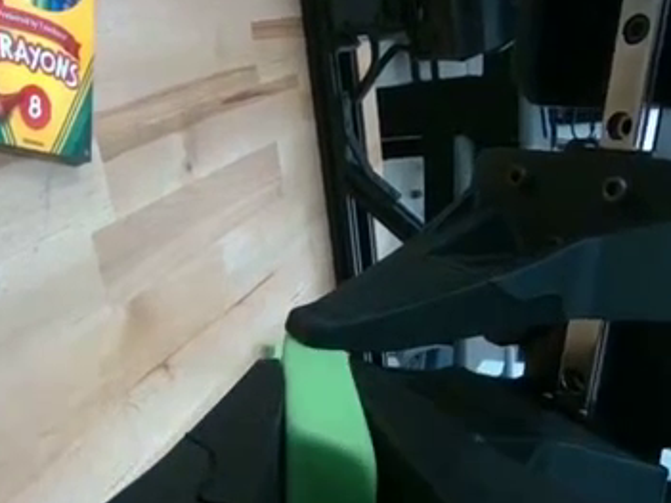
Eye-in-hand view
Prompt: Point (627, 136) vs point (169, 169): is the first one farther from the camera? Yes or no?
Response: No

Prompt: Determine whether point (618, 465) is located at a distance greater than 0.06 m from the camera. Yes or no?
Response: Yes

Prompt: What's the camera depth reading for point (81, 320) (meters)? No need to be exact.
Response: 0.29

Prompt: Less than 0.3 m from the camera: is that where point (423, 337) is? Yes or no?
Response: Yes

Prompt: i need the depth for point (314, 454)
Report lengths in meters. No need to be exact.
Response: 0.08

Prompt: How far does point (320, 394) lie from the point of view of this shot (meters)? No need to be exact.
Response: 0.09

